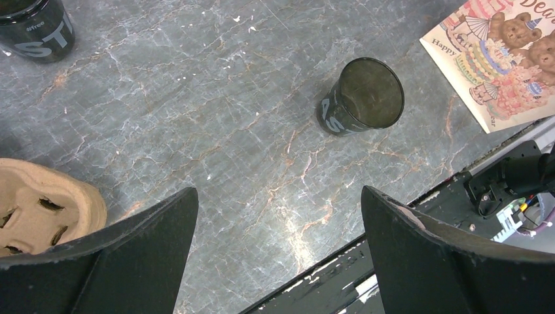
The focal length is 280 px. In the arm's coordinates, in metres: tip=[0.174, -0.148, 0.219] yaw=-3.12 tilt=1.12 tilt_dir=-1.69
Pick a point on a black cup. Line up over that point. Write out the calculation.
Black cup: pixel (361, 107)
Spot straight below the gripper: (231, 208)
Gap right in the image ≈ 0.177 m
Gap up in the image ≈ 0.143 m
Image right, in the arm's axes = (cos(yaw), sin(yaw)) = (cos(-3.12), sin(-3.12)) = (-1.000, -0.022)
Image up, in the arm's axes = (-sin(yaw), cos(yaw)) = (0.022, -1.000)
Move = gap right * image right + gap up * image up = 0.177 * (-1.000, -0.022) + 0.143 * (0.022, -1.000) = (-0.174, -0.147) m
New position = tip + move = (0.174, -0.148) + (-0.174, -0.147) = (0.000, -0.295) m
Length of the move = sqrt((-0.174)^2 + (-0.147)^2) = 0.228 m
Lined up before moving (within 0.02 m)? 0.228 >= 0.02, so no
